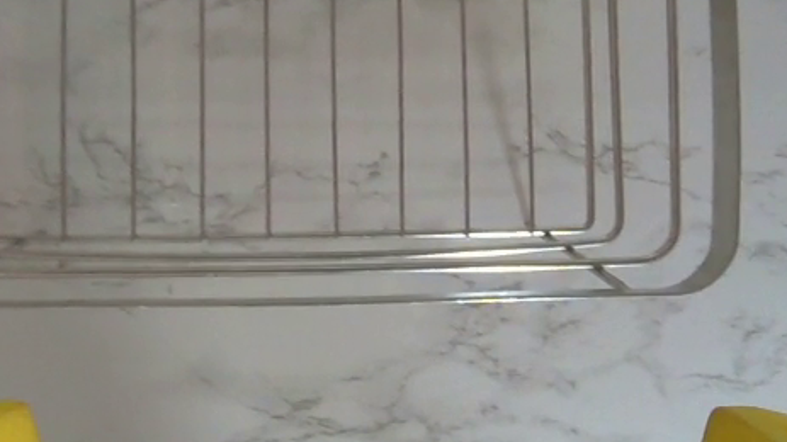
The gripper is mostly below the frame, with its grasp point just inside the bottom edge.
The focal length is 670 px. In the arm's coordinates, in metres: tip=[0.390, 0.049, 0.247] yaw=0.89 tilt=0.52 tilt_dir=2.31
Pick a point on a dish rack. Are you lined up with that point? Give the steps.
Dish rack: at (150, 82)
Where the gripper would land: (332, 294)
Offset right in the image ≈ -0.088 m
Offset up in the image ≈ 0.102 m
Image right, in the arm's axes = (cos(yaw), sin(yaw)) = (cos(0.89), sin(0.89)) = (0.629, 0.777)
Image up, in the arm's axes = (-sin(yaw), cos(yaw)) = (-0.777, 0.629)
Move = offset right · image right + offset up · image up = -0.088 · (0.629, 0.777) + 0.102 · (-0.777, 0.629) = (-0.135, -0.004) m
Goal = tip + move = (0.390, 0.049) + (-0.135, -0.004) = (0.255, 0.045) m
Distance to move = √((-0.135)² + (-0.004)²) = 0.135 m
Lined up (within 0.02 m)? 0.135 ≥ 0.02, so no
